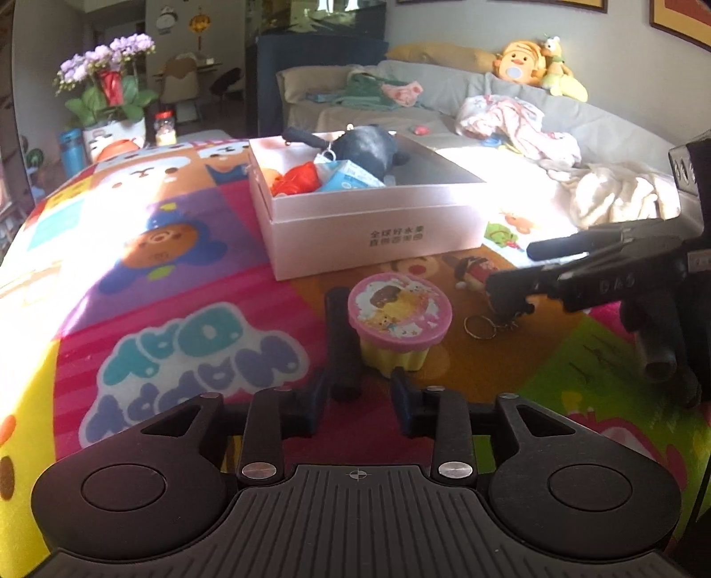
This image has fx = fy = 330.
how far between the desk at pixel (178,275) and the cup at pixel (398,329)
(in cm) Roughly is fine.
It comes to 20 centimeters.

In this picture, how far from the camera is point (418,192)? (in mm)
Somewhere near 246 millimeters.

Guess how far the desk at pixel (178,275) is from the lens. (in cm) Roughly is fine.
Maybe 25 centimeters.

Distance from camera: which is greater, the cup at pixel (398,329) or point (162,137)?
Point (162,137) sits farther back.

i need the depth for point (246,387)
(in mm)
Estimated at 176 millimeters.

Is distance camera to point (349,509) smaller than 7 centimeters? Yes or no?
yes

